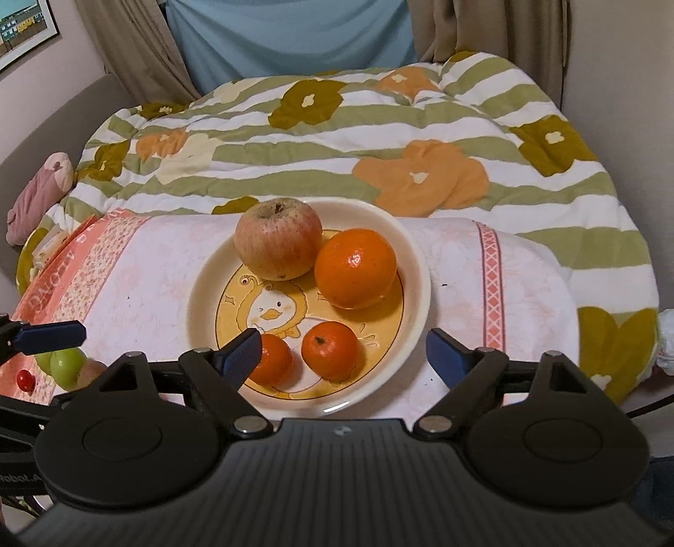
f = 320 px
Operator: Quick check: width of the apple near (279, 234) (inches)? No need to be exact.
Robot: Close to 3 in.
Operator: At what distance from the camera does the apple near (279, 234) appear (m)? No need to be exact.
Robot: 0.23 m or so.
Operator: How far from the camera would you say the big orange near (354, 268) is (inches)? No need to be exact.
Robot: 8 in.
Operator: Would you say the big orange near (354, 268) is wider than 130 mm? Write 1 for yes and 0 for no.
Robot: 0
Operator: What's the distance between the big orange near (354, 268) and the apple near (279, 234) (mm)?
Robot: Roughly 63 mm in a straight line.
